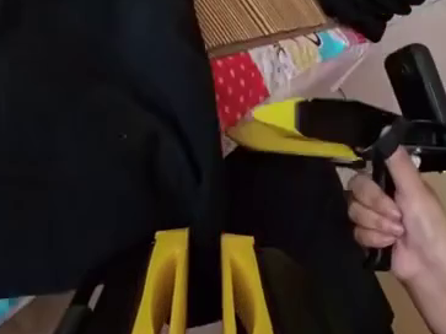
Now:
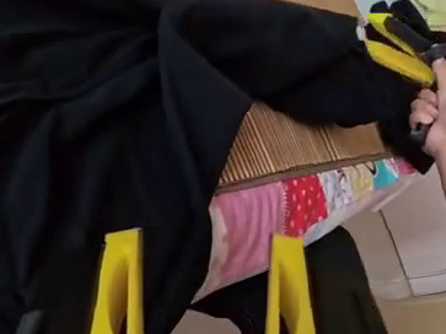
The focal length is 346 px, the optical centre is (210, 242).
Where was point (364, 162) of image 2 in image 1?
[304, 34]
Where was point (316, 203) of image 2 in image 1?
[251, 82]
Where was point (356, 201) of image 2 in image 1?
[303, 76]
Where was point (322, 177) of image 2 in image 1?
[254, 54]
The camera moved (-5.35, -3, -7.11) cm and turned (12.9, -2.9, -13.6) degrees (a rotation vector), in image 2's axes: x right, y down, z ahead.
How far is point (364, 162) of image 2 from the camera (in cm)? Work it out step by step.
Match in image 1: (304, 34)
Lens distortion: too large to triangulate
Depth ≈ 74.2 cm
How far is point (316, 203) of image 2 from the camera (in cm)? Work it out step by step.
Match in image 1: (251, 82)
Lens distortion: too large to triangulate
Depth ≈ 54.6 cm
